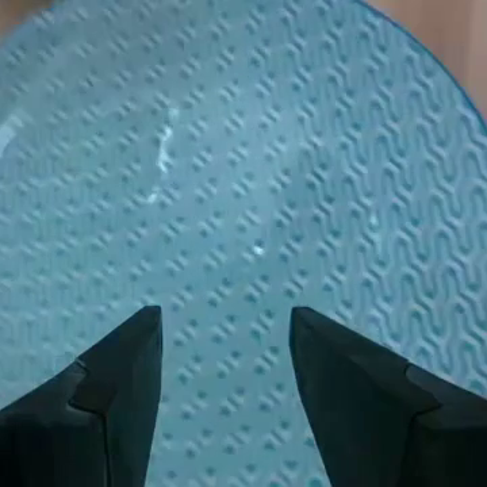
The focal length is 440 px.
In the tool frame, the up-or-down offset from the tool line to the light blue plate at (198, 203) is 1.5 cm up.
